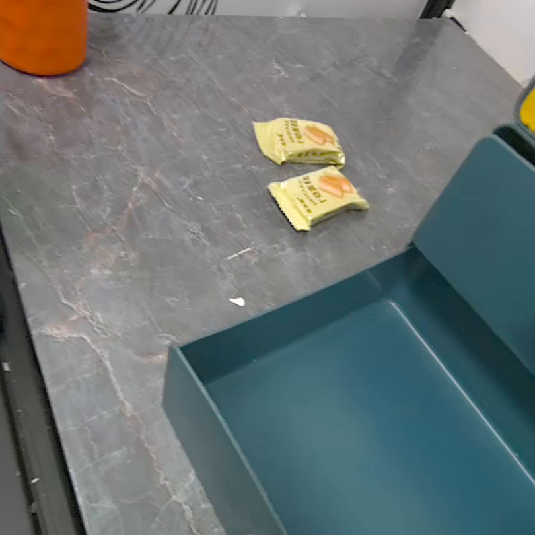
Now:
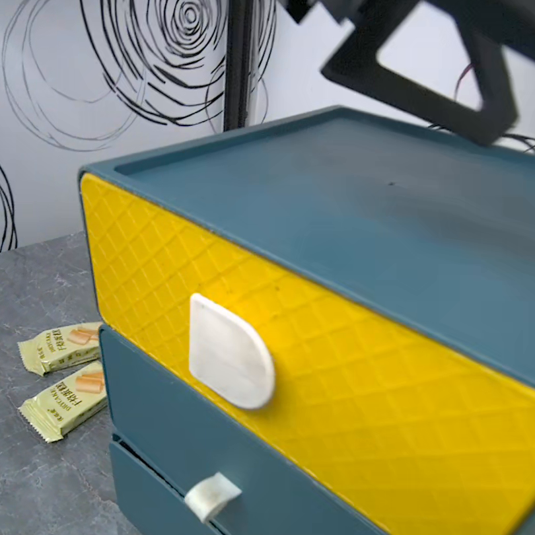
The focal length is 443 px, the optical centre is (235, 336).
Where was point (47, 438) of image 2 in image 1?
[295, 225]
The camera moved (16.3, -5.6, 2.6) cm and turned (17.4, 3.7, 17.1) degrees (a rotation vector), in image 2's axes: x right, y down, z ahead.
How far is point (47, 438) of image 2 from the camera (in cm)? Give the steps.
Match in image 1: (295, 225)
Lens distortion: small, but non-square pixels can throw off triangulation
Estimated depth ~ 34.8 cm
